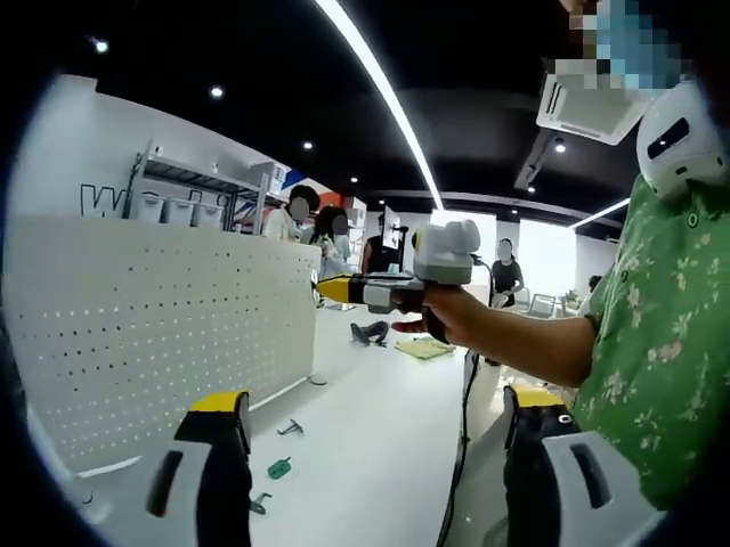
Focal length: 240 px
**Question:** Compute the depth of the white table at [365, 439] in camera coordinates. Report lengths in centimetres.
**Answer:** 41 centimetres

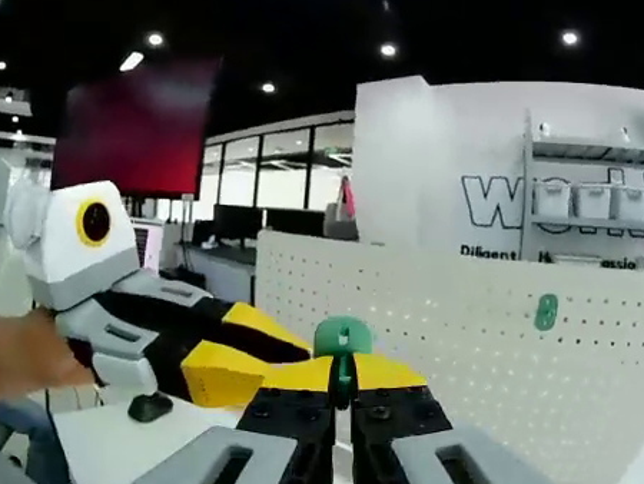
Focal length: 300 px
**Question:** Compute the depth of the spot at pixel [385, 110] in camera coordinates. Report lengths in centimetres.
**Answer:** 273 centimetres

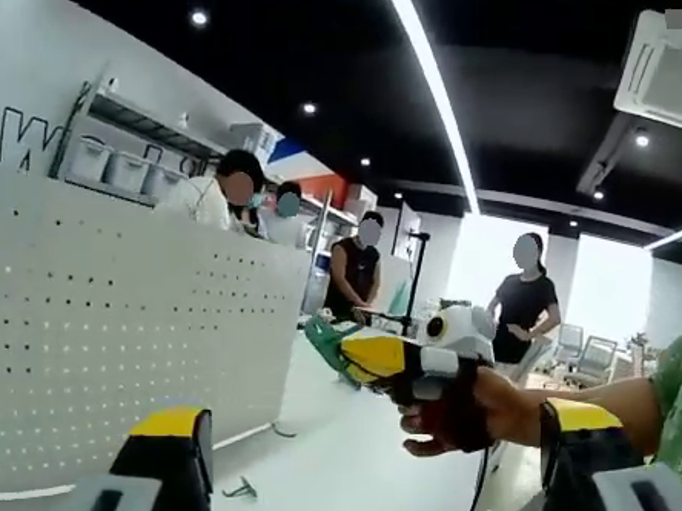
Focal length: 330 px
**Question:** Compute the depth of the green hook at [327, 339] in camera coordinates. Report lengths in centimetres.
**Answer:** 23 centimetres

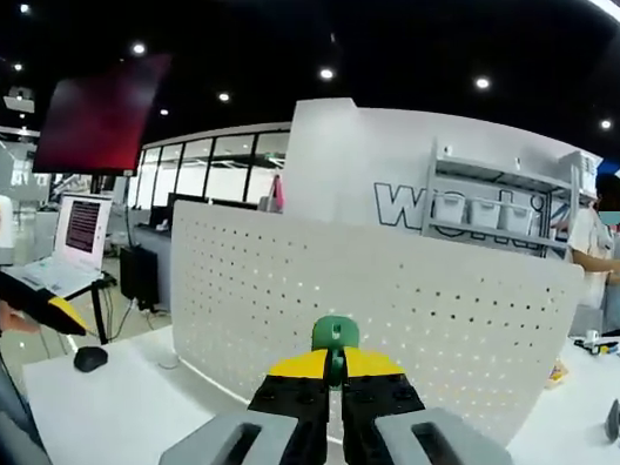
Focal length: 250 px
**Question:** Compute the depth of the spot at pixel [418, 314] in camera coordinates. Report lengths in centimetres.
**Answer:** 27 centimetres

